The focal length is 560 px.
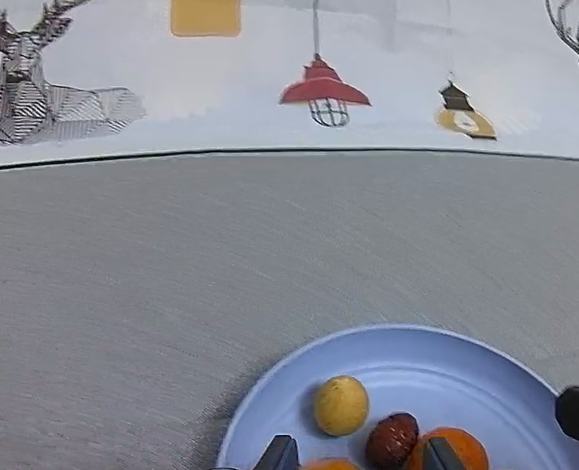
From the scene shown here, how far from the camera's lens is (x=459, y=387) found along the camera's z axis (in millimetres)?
284

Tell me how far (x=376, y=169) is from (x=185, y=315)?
0.667ft

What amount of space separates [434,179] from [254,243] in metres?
0.170

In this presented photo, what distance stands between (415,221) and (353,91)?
15.4 cm

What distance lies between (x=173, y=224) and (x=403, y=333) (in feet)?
0.522

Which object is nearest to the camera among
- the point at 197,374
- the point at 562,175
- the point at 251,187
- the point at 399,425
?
the point at 399,425

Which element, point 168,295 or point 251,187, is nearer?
point 168,295

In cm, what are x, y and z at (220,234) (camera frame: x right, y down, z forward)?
(-4.4, -0.1, 35.0)

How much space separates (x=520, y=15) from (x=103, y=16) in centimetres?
42.2

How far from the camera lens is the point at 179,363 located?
278 mm

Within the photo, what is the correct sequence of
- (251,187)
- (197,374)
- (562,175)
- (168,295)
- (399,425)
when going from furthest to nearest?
(562,175) > (251,187) > (168,295) > (197,374) > (399,425)

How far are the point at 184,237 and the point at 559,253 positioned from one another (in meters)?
0.282

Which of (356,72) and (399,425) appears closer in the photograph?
(399,425)

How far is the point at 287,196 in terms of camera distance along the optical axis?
388mm

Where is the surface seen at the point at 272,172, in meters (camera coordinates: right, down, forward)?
(-0.013, -0.046, 0.405)

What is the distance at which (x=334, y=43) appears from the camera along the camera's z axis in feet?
1.611

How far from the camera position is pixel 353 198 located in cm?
40.0

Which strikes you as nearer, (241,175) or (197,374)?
(197,374)

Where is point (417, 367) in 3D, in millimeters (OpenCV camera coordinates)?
(68, 70, 286)

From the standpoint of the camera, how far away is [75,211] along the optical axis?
34.4 cm

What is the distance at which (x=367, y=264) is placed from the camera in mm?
354

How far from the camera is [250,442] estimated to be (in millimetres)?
234

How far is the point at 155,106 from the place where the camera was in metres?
0.431
